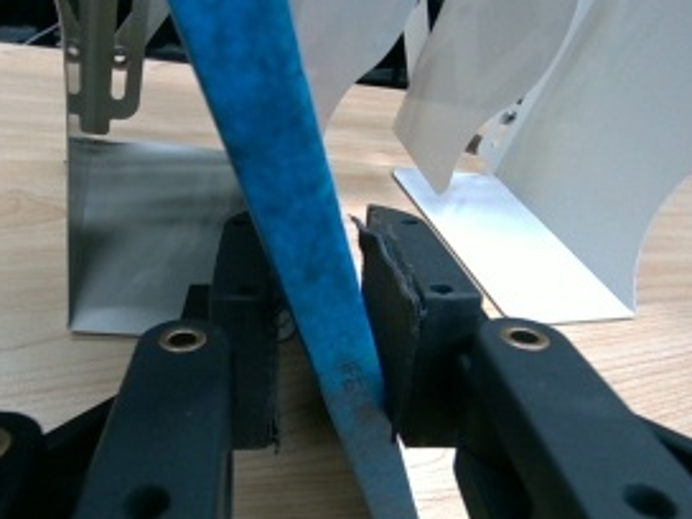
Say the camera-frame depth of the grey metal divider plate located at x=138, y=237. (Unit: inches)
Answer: approx. 9.0 inches
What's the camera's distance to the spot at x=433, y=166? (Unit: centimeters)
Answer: approx. 33.0 centimeters
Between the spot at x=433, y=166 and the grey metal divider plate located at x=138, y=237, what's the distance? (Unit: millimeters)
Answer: approx. 178 millimeters
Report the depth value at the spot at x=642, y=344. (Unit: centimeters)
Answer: approx. 29.4 centimeters
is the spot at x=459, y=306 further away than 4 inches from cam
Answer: no
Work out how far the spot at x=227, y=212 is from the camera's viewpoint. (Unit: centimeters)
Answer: approx. 26.4 centimeters
